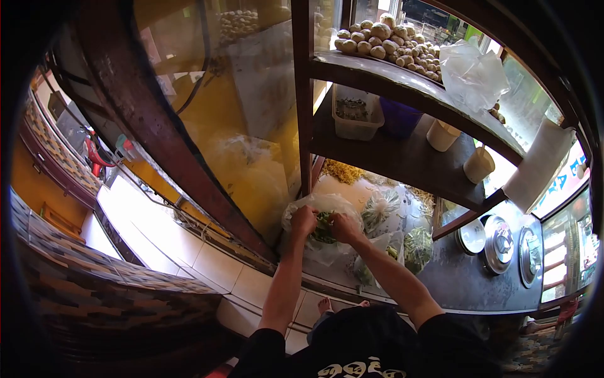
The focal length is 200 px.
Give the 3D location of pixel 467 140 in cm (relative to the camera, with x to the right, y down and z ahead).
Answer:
(53.8, -17.2, 47.7)

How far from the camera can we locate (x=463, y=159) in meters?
0.434

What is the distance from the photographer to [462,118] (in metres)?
0.221

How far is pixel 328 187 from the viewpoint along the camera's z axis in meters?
0.732

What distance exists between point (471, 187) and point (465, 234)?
32.2cm

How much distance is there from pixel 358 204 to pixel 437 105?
0.497 metres

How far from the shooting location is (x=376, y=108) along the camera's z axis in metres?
0.428

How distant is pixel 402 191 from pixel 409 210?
0.279 feet

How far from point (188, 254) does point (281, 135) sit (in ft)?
4.801

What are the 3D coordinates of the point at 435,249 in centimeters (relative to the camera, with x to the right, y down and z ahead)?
(48.8, 22.4, 60.6)

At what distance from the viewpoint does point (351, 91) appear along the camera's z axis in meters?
0.505

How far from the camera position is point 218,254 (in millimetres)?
1365

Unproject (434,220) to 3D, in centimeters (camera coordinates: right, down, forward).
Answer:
(49.7, 11.6, 64.4)

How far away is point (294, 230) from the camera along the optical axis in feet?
1.671

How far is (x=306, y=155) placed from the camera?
0.484 m

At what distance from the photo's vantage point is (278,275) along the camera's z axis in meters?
0.398
